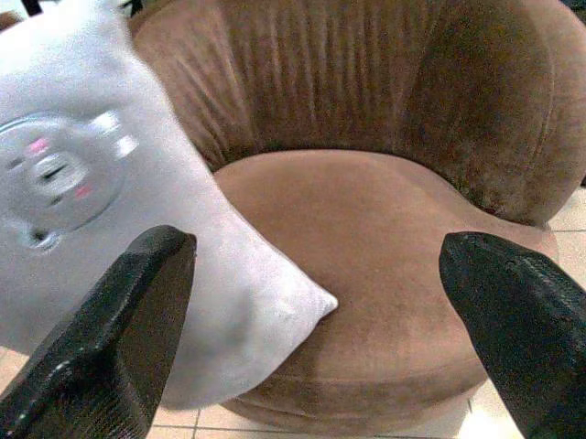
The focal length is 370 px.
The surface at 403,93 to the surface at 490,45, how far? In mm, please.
roughly 176 millimeters
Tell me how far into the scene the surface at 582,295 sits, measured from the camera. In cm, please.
roughly 6.6 centimeters
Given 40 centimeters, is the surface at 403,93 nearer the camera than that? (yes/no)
no
